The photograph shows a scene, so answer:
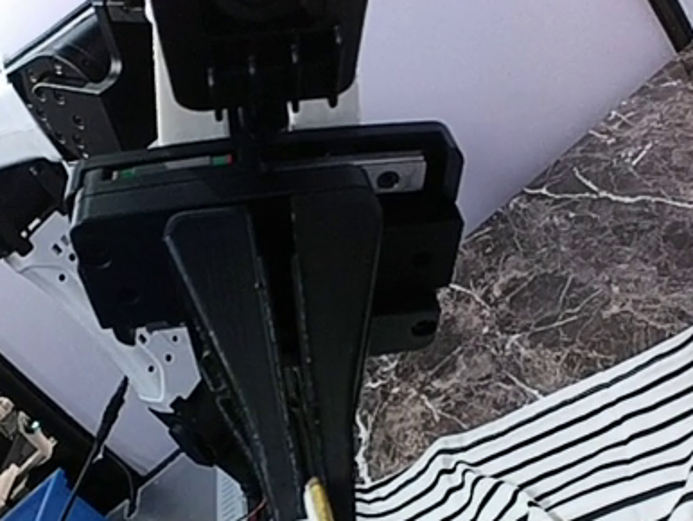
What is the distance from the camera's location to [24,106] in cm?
26.8

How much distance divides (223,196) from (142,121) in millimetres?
120

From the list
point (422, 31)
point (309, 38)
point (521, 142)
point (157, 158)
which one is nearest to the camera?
point (309, 38)

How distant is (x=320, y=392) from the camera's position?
0.12 meters

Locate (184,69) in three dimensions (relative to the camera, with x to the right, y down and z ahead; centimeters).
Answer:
(-2.8, -3.4, 10.3)

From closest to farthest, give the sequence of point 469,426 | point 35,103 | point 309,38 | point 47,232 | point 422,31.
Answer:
point 309,38
point 35,103
point 47,232
point 469,426
point 422,31

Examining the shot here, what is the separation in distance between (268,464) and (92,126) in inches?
7.20

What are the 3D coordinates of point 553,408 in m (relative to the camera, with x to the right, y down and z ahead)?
(0.152, 0.105, 0.421)

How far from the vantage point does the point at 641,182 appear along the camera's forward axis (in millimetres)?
570

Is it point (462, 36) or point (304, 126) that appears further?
point (462, 36)

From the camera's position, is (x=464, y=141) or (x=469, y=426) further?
(x=464, y=141)

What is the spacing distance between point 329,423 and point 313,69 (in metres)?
0.07

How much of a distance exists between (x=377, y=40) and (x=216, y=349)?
639 mm

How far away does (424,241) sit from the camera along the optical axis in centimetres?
16.6

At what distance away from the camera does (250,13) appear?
0.306 ft

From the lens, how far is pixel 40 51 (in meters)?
0.23

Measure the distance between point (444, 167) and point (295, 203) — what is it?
0.05m

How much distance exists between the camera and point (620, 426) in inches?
14.52

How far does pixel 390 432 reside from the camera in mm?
536

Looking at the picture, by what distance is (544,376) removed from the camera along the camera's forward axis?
0.46 metres

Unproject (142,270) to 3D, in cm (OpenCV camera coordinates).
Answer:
(-5.1, 0.2, 14.9)

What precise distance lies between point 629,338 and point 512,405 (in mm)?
105

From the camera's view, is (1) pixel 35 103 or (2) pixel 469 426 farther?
(2) pixel 469 426
